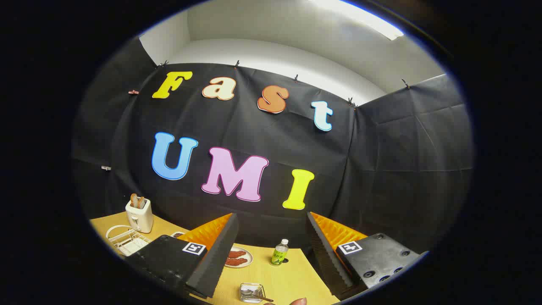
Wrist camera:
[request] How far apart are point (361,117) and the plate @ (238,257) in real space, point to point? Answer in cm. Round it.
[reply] 140 centimetres
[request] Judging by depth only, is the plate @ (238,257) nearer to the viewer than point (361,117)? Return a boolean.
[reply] true
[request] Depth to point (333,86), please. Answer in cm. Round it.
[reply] 111 centimetres
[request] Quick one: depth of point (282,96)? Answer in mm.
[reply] 895 millimetres
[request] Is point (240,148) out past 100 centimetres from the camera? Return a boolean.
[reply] false
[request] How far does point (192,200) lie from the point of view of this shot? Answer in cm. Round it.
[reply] 69 centimetres
